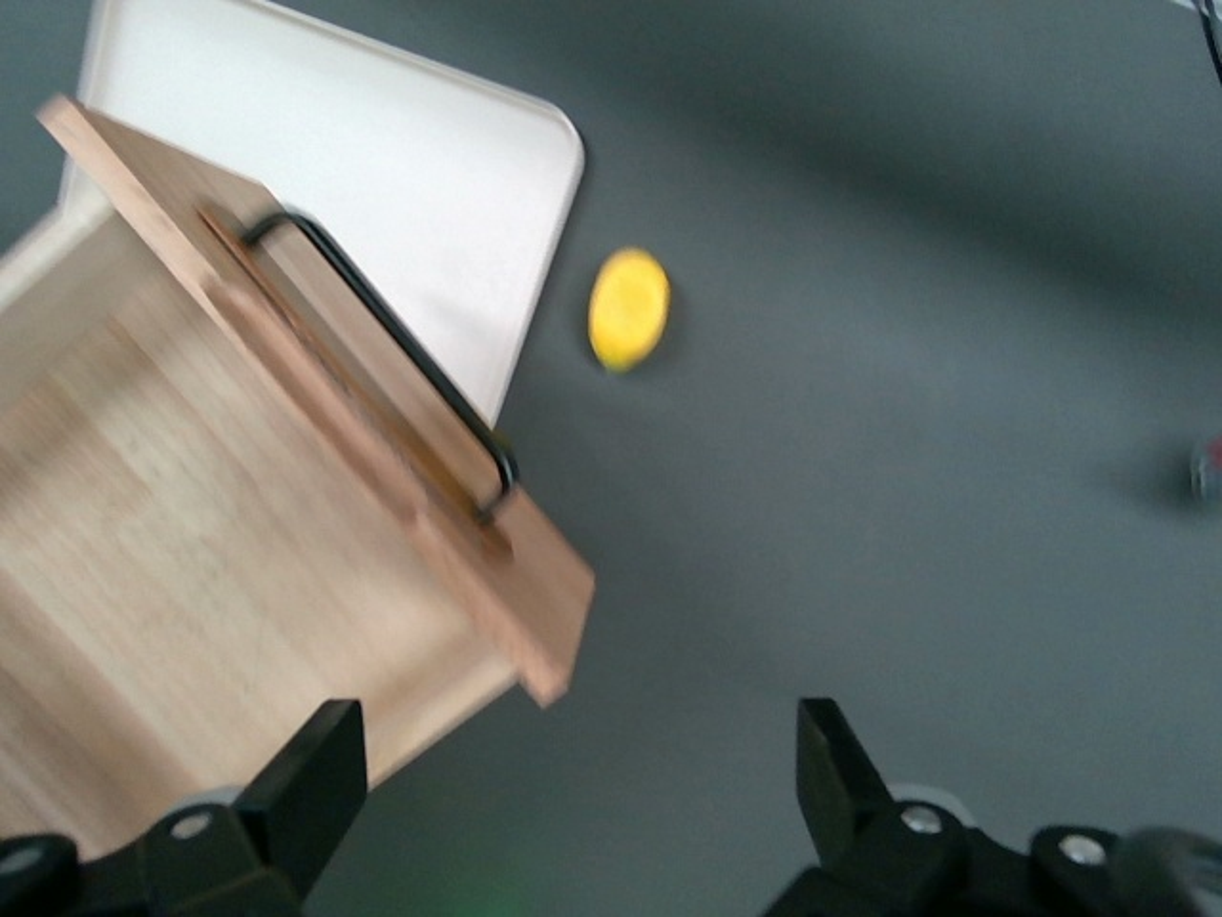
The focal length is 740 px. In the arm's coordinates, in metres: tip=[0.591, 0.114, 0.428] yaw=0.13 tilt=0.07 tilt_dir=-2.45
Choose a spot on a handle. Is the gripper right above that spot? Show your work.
Handle: pixel (506, 467)
Spot straight below the gripper: (644, 433)
Error right in the image ~ -0.052 m
Error up in the image ~ 0.021 m (as if seen from straight overhead; perspective puts the point's pixel below the landing spot)
Image right, in the arm's axes = (cos(yaw), sin(yaw)) = (cos(0.13), sin(0.13)) = (0.992, 0.130)
Image up, in the arm's axes = (-sin(yaw), cos(yaw)) = (-0.130, 0.992)
Move = error right * image right + error up * image up = -0.052 * (0.992, 0.130) + 0.021 * (-0.130, 0.992) = (-0.054, 0.014) m
New position = tip + move = (0.591, 0.114) + (-0.054, 0.014) = (0.537, 0.128) m
Distance to move = sqrt((-0.054)**2 + 0.014**2) = 0.056 m
Lined up (within 0.02 m)? 0.056 >= 0.02, so no
